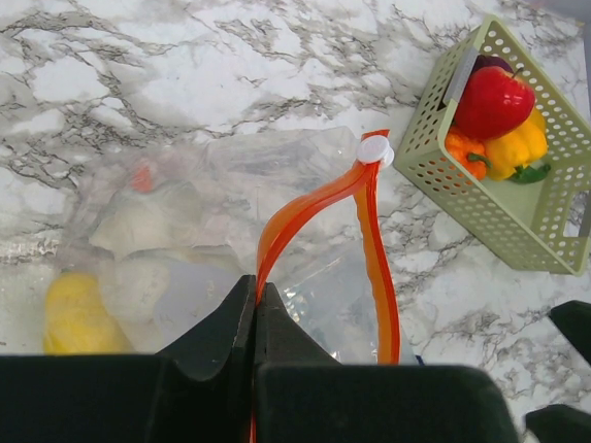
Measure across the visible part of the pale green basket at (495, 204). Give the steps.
Actual size ≈ 22.1 cm
Edges: (461, 223), (567, 101)
Size in pixels = √((567 − 461)² + (223 − 101)²) = 162 px
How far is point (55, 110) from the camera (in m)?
0.334
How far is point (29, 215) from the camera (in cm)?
32.0
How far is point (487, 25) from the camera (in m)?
0.469
